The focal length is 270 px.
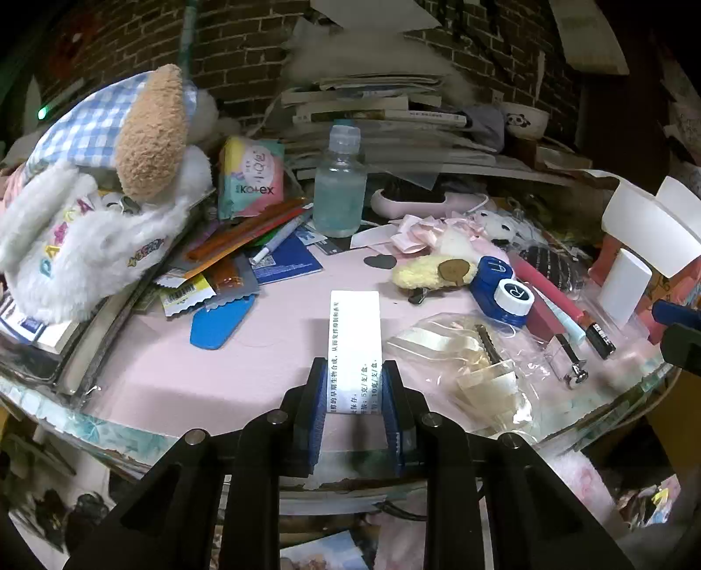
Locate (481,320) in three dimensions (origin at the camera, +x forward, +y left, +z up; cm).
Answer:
(17.5, -9.3, -1.5)

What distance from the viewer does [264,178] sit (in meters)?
0.251

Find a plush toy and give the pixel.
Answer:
(110,197)

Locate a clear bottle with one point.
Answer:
[340,189]

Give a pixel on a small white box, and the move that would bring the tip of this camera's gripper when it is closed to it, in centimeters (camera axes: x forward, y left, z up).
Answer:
(354, 333), offset (-0.6, -0.2, 1.9)

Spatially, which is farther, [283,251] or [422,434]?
[283,251]

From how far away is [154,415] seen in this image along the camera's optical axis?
99 millimetres

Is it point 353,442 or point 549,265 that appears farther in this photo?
point 549,265

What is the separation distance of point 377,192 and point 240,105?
19.75 inches

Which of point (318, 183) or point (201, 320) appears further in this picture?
point (318, 183)

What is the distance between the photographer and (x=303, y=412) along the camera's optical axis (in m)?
0.081

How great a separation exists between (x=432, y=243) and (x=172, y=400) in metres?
0.219

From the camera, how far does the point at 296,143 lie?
0.320 m

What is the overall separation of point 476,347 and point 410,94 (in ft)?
1.315

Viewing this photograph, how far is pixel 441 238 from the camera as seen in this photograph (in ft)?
0.706

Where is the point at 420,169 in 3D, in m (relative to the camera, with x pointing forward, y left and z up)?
(0.299, -0.087, 0.161)

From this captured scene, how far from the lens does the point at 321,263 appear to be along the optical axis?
21.8 cm

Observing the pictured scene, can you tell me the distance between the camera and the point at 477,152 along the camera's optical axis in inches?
12.18

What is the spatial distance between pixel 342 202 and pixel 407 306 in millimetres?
113

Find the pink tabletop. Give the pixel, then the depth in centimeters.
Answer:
[219,368], 12.9 centimeters

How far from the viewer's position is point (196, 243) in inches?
8.19
